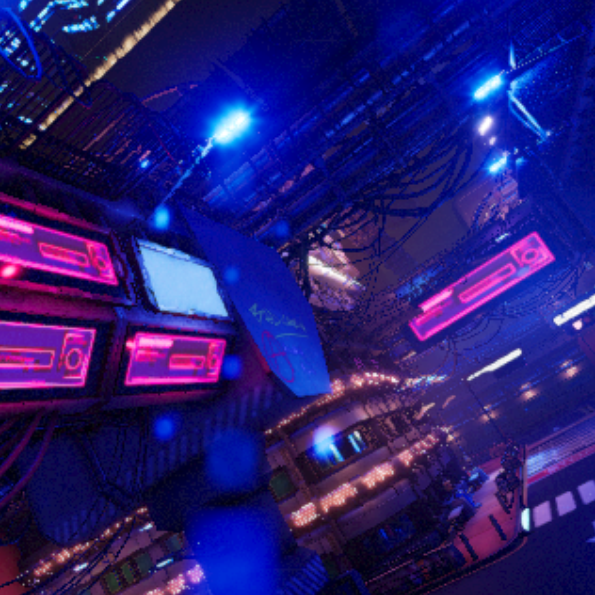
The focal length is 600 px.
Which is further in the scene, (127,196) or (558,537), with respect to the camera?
(558,537)

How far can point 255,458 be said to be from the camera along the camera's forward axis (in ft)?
57.4

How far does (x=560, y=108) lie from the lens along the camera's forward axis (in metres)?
23.0

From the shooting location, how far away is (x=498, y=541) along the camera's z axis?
2512 centimetres

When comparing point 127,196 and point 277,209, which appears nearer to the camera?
point 127,196

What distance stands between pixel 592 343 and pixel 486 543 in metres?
50.8

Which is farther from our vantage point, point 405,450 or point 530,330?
point 530,330

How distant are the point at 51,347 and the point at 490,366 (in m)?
46.3

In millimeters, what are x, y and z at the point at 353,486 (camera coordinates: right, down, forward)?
(2537, 9245, 29573)

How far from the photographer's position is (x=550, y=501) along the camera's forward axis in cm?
2815

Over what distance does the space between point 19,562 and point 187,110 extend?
30900mm

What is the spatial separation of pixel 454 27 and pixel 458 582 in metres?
20.7

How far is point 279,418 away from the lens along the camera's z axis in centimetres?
1775

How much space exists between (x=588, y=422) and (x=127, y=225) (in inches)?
1712

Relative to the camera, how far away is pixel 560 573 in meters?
18.4

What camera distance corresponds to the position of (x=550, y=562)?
19.9 m

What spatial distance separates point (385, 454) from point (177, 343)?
21.5 metres

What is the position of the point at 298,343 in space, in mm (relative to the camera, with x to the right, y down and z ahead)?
(-72, 1403, 18187)

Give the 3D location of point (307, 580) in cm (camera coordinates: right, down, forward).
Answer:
(20, 777, 1641)

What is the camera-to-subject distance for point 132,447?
1600 centimetres

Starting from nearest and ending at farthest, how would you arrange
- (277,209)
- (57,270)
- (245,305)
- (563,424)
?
(57,270), (245,305), (277,209), (563,424)

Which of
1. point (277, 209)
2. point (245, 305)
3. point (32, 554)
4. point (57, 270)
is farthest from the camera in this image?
point (32, 554)

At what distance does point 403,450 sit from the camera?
1270 inches
